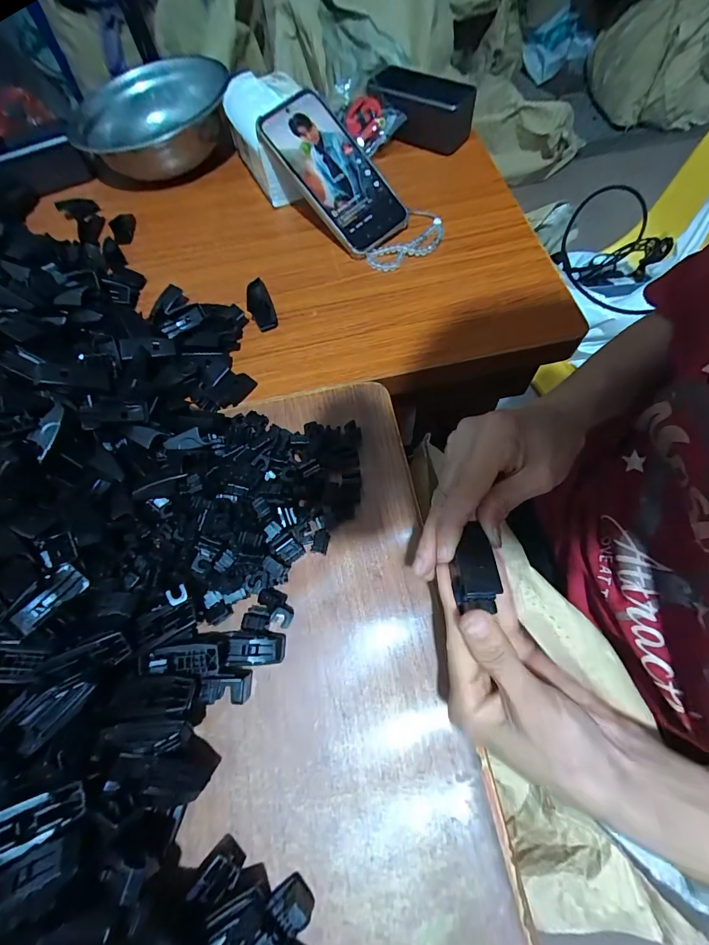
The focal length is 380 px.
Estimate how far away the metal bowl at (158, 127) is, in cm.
50.8
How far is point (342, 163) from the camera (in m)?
0.409
